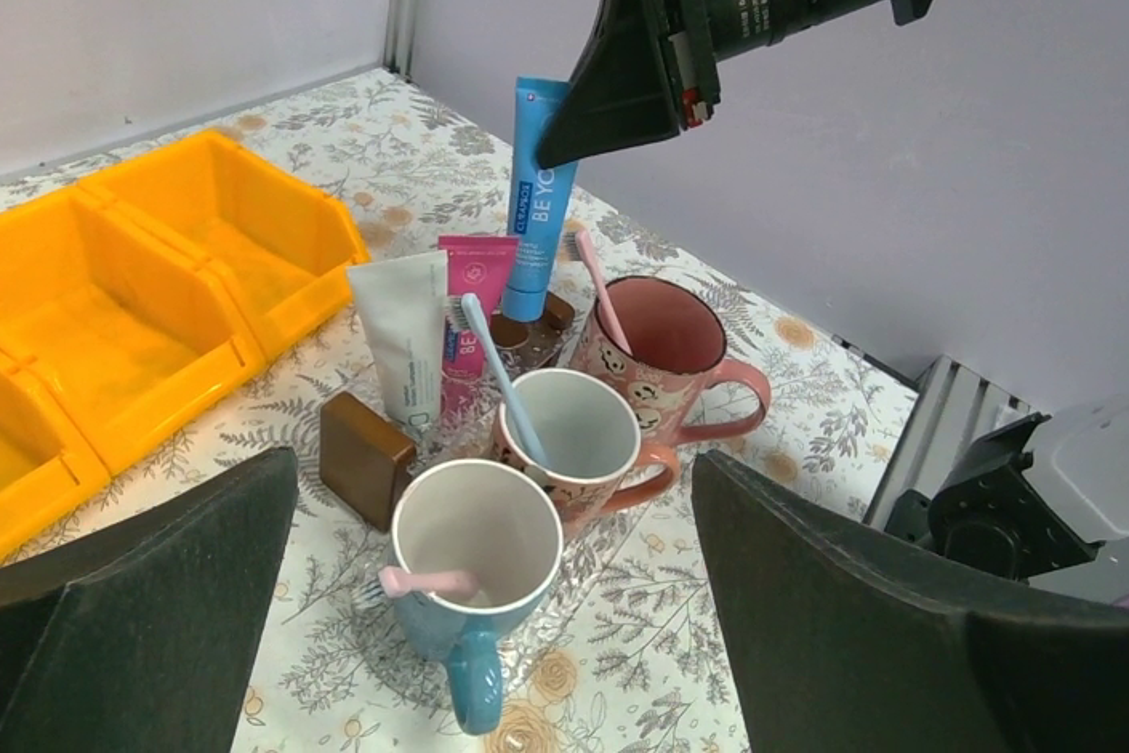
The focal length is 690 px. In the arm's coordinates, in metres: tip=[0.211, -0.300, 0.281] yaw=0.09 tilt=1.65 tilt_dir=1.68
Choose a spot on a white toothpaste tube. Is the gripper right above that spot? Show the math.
White toothpaste tube: at (401, 284)
Going straight down, the gripper lands: below the image
Offset right in the image ~ -0.031 m
Offset up in the image ~ 0.177 m
Image right, in the arm's axes = (cos(yaw), sin(yaw)) = (cos(0.09), sin(0.09)) = (0.996, 0.090)
Image up, in the arm's axes = (-sin(yaw), cos(yaw)) = (-0.090, 0.996)
Move = offset right * image right + offset up * image up = -0.031 * (0.996, 0.090) + 0.177 * (-0.090, 0.996) = (-0.047, 0.174) m
Target = tip + move = (0.211, -0.300) + (-0.047, 0.174) = (0.164, -0.126) m
Length of the move = sqrt((-0.047)**2 + 0.174**2) = 0.180 m
Lined up (within 0.02 m)? 0.180 >= 0.02, so no
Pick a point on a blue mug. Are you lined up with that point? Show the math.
Blue mug: at (476, 519)
Going straight down, the gripper lands: below the image
Offset right in the image ~ 0.026 m
Offset up in the image ~ 0.114 m
Image right, in the arm's axes = (cos(yaw), sin(yaw)) = (cos(0.09), sin(0.09)) = (0.996, 0.090)
Image up, in the arm's axes = (-sin(yaw), cos(yaw)) = (-0.090, 0.996)
Move = offset right * image right + offset up * image up = 0.026 * (0.996, 0.090) + 0.114 * (-0.090, 0.996) = (0.016, 0.116) m
Target = tip + move = (0.211, -0.300) + (0.016, 0.116) = (0.227, -0.184) m
Length of the move = sqrt(0.016**2 + 0.116**2) = 0.117 m
Lined up (within 0.02 m)? 0.117 >= 0.02, so no
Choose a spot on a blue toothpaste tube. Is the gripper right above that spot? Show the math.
Blue toothpaste tube: at (543, 185)
Going straight down, the gripper lands: below the image
Offset right in the image ~ 0.041 m
Offset up in the image ~ 0.277 m
Image right, in the arm's axes = (cos(yaw), sin(yaw)) = (cos(0.09), sin(0.09)) = (0.996, 0.090)
Image up, in the arm's axes = (-sin(yaw), cos(yaw)) = (-0.090, 0.996)
Move = offset right * image right + offset up * image up = 0.041 * (0.996, 0.090) + 0.277 * (-0.090, 0.996) = (0.016, 0.280) m
Target = tip + move = (0.211, -0.300) + (0.016, 0.280) = (0.227, -0.020) m
Length of the move = sqrt(0.016**2 + 0.280**2) = 0.280 m
Lined up (within 0.02 m)? 0.280 >= 0.02, so no
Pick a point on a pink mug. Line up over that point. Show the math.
Pink mug: at (655, 313)
Going straight down, the gripper lands: below the image
Offset right in the image ~ 0.137 m
Offset up in the image ~ 0.268 m
Image right, in the arm's axes = (cos(yaw), sin(yaw)) = (cos(0.09), sin(0.09)) = (0.996, 0.090)
Image up, in the arm's axes = (-sin(yaw), cos(yaw)) = (-0.090, 0.996)
Move = offset right * image right + offset up * image up = 0.137 * (0.996, 0.090) + 0.268 * (-0.090, 0.996) = (0.112, 0.279) m
Target = tip + move = (0.211, -0.300) + (0.112, 0.279) = (0.323, -0.021) m
Length of the move = sqrt(0.112**2 + 0.279**2) = 0.301 m
Already lined up (within 0.02 m)? 0.301 >= 0.02, so no
